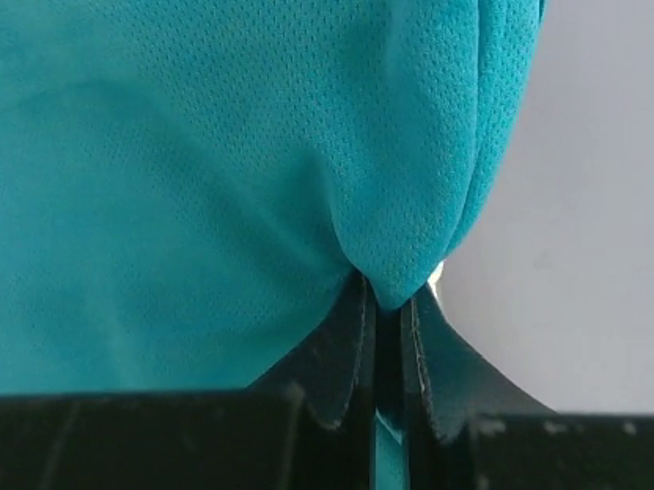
lens-to-spot at (x=445, y=371) distance: 8.4 centimetres
depth reading for the spot at (x=283, y=154): 12.7 centimetres
lens-to-spot at (x=148, y=212) distance: 15.4 centimetres
farther item, the spot at (x=524, y=164) vs the spot at (x=288, y=208): the spot at (x=524, y=164)
lens-to-spot at (x=628, y=179) distance: 39.6 centimetres
